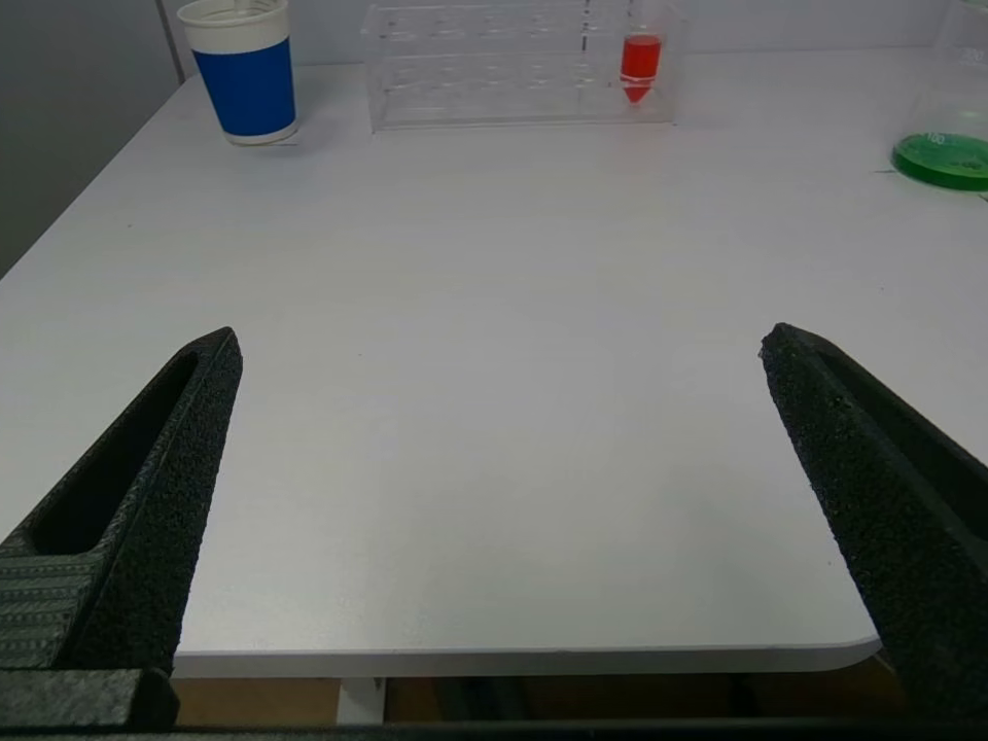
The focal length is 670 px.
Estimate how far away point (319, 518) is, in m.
0.252
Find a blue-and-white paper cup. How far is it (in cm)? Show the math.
Position in the image: (255, 44)
Endpoints: (201, 74), (292, 67)
Size in pixels = sqrt((292 - 201)^2 + (74 - 67)^2) = 91 px
Physical size ≈ 6.5 cm
Distance = focal length * physical size / size in pixels = 670 * 6.5 / 91 = 47.9 cm
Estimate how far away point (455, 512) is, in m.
0.250
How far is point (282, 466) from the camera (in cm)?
27.1
